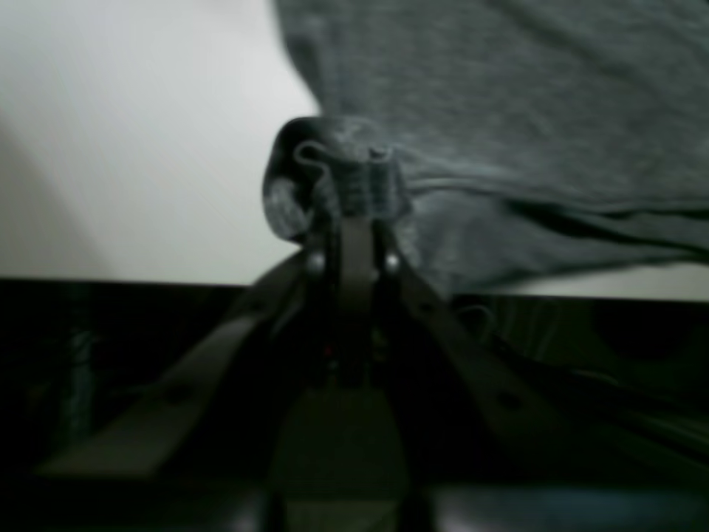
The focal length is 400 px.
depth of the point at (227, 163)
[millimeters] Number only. 215
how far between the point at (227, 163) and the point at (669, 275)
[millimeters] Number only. 261
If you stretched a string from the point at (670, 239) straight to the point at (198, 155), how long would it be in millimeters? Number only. 269
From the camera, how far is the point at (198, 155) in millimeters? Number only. 215
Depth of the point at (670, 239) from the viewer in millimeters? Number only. 233
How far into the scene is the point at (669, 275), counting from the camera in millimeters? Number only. 239
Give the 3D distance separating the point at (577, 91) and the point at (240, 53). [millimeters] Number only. 193
